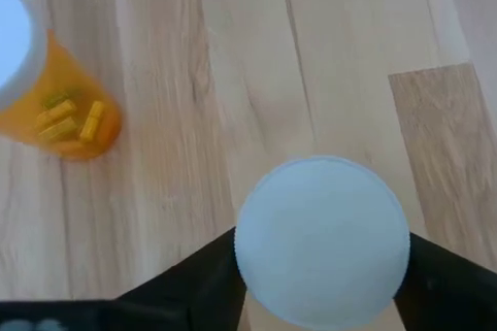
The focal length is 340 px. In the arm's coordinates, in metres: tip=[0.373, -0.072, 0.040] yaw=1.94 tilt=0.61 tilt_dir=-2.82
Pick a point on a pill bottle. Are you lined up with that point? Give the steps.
Pill bottle: pixel (322, 241)
Going straight down, the gripper lands at: (319, 240)
Offset right in the picture ≈ -0.002 m
Offset up in the picture ≈ -0.003 m
Picture right, in the arm's axes = (cos(yaw), sin(yaw)) = (cos(1.94), sin(1.94)) = (-0.361, 0.933)
Picture up, in the arm's axes = (-sin(yaw), cos(yaw)) = (-0.933, -0.361)
Move = offset right · picture right + offset up · picture up = -0.002 · (-0.361, 0.933) + (-0.003) · (-0.933, -0.361) = (0.004, -0.001) m
Goal = tip + move = (0.373, -0.072) + (0.004, -0.001) = (0.377, -0.073) m
Length of the move = √(0.004² + (-0.001)²) = 0.004 m
Lined up (within 0.02 m)? 0.004 < 0.02, so yes
